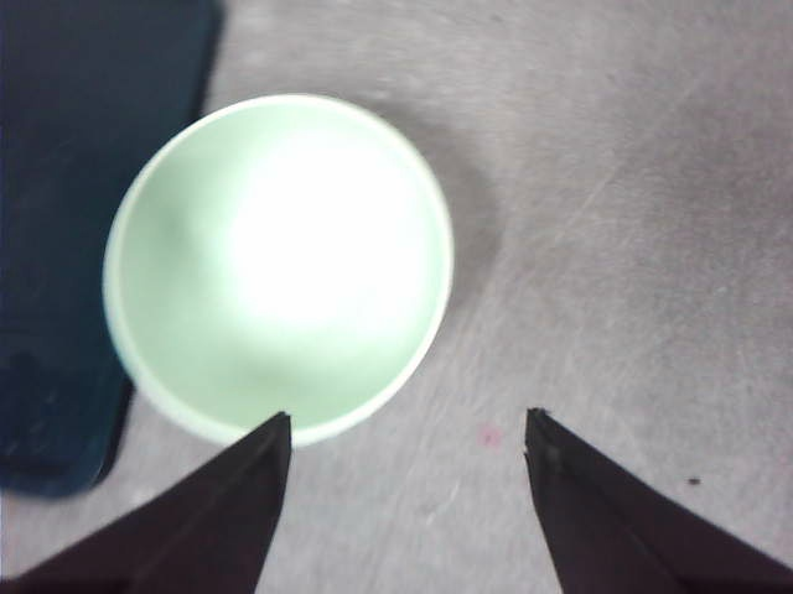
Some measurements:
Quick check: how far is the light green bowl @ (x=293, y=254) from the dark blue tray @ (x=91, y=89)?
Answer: About 0.139 m.
